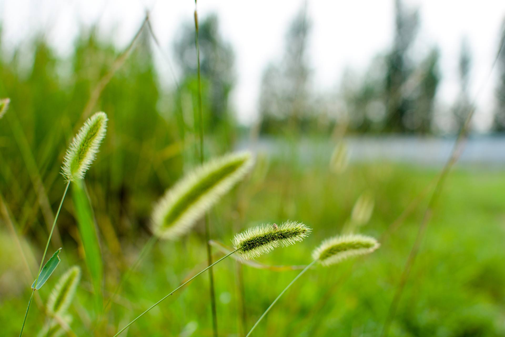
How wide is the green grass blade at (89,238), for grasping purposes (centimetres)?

1.0 cm

